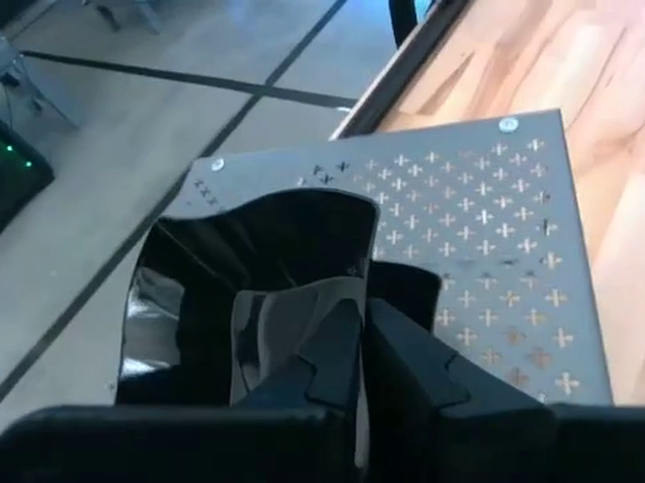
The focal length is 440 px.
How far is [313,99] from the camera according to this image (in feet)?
6.719

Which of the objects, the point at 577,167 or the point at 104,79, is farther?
the point at 104,79

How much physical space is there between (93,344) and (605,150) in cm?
175.1

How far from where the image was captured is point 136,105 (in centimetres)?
262.3

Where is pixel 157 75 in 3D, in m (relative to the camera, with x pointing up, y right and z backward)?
(1.059, -1.051, -2.775)

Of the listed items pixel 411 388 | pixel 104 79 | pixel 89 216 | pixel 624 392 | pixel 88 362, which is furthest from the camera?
pixel 104 79

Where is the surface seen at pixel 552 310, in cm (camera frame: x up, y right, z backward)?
(-2.6, 8.5, -15.9)

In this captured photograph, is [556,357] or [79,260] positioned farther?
[79,260]

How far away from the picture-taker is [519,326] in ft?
0.524

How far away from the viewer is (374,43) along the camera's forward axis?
2.155 m

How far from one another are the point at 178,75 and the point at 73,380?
188.4 cm

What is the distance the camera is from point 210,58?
265.9 cm

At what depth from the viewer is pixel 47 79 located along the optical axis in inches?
108.06

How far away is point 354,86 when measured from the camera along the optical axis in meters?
2.006

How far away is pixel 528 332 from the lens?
0.517ft

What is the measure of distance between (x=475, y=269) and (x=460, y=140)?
7.6 centimetres

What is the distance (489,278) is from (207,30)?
320.7 centimetres

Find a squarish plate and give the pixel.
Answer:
[253, 290]
